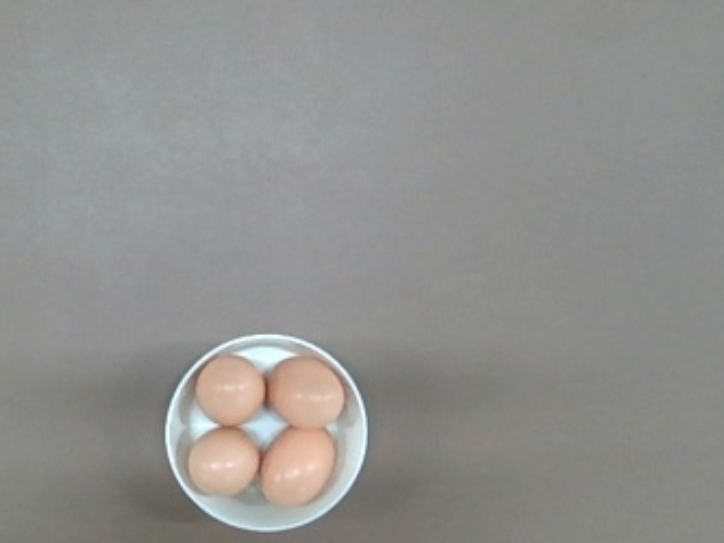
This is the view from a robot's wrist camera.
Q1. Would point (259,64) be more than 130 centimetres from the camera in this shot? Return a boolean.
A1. false

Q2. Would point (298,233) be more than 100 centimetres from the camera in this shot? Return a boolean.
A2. false

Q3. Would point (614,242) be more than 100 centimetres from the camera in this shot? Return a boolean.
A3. false

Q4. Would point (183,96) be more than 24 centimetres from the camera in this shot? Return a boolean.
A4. true

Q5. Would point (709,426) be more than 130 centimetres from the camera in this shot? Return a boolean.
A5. false

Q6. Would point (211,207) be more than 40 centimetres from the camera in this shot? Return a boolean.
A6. true

